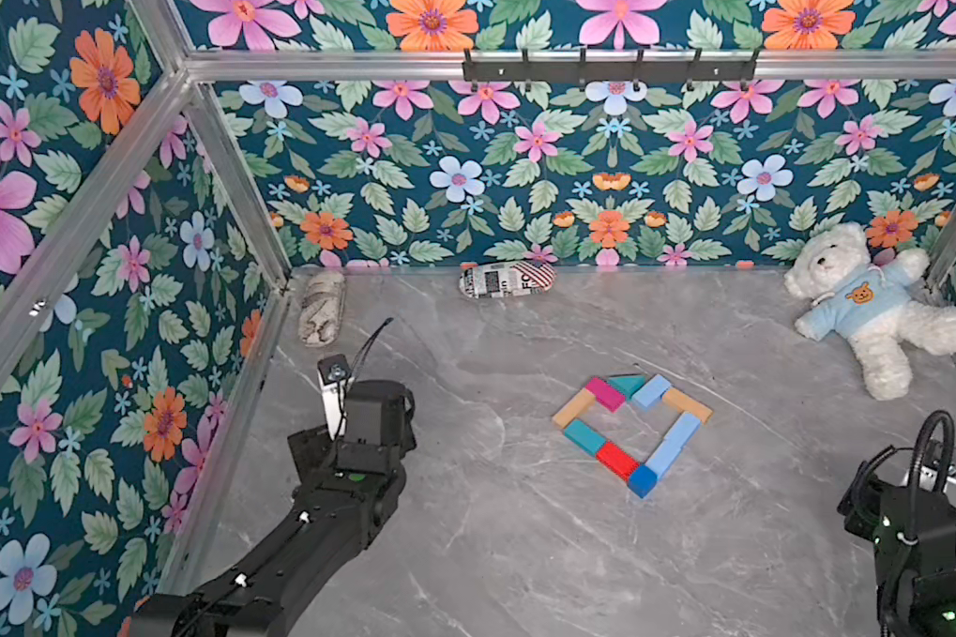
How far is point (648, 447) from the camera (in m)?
1.000
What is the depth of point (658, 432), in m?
1.016
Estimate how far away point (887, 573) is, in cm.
68.1
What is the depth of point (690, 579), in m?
0.882
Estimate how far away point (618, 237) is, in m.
1.208
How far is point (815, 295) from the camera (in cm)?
114.0
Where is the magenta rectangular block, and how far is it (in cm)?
(606, 395), 105.0 cm
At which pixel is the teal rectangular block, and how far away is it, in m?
(580, 432), 1.017 m
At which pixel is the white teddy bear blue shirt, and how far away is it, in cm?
(859, 295), 107.7 cm
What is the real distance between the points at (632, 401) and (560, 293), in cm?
25.9
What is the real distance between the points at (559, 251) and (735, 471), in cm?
49.8
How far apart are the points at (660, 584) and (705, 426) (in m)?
0.248
